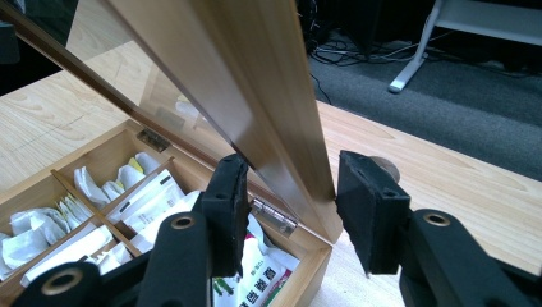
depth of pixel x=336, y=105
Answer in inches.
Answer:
58.7 inches.
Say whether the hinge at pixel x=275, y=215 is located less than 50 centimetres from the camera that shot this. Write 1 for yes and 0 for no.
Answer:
1
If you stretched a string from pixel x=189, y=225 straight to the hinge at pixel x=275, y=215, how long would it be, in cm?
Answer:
13.8 centimetres.
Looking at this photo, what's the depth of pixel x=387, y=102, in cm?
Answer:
149.2 centimetres.
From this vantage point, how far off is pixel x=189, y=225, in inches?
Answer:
2.6 inches.
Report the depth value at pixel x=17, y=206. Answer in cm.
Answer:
21.8 centimetres.
